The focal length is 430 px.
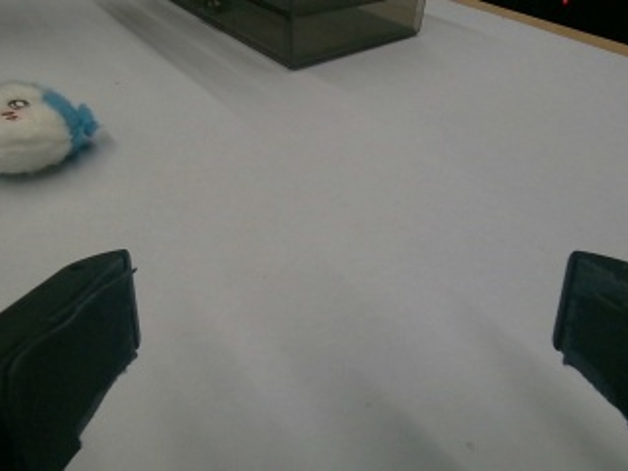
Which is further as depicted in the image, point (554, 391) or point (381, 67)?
point (381, 67)

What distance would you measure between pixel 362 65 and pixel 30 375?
0.30m

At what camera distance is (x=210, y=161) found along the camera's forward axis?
21.5 cm

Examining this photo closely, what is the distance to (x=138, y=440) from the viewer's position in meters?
0.12

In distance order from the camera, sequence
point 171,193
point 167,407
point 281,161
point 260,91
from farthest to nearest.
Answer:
point 260,91
point 281,161
point 171,193
point 167,407

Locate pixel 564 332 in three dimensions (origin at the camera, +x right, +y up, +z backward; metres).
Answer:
(0.052, -0.020, -0.089)

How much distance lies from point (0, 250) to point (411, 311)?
0.526 ft

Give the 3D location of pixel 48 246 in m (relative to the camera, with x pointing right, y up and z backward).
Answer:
(-0.107, -0.004, -0.169)

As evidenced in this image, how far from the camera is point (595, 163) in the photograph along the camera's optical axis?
22.5 centimetres

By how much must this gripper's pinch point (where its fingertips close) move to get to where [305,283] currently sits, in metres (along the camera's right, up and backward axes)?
(-0.010, -0.011, -0.047)

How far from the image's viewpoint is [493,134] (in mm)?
244

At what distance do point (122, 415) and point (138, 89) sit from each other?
0.724 feet

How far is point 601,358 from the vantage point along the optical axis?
0.261 feet

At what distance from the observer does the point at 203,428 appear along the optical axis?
0.389 feet

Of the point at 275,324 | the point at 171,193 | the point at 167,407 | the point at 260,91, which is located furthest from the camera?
the point at 260,91

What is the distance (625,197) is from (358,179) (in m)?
0.13

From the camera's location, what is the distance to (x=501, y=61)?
32.3 centimetres

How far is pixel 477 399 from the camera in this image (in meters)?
0.13

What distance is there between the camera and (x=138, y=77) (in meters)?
0.29

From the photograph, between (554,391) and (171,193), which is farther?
(171,193)

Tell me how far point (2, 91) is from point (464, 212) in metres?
0.22

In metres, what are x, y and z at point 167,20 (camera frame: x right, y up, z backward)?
(-0.130, 0.191, -0.374)

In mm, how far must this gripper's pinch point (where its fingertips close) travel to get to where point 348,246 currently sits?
62

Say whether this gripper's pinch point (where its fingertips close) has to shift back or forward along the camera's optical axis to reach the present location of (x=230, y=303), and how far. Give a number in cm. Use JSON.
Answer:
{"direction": "forward", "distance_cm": 3.9}

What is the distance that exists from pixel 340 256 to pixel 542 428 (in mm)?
87

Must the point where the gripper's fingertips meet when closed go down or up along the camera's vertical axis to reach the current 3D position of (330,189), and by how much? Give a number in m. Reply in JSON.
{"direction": "up", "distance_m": 0.028}

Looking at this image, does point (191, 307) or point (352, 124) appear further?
point (352, 124)
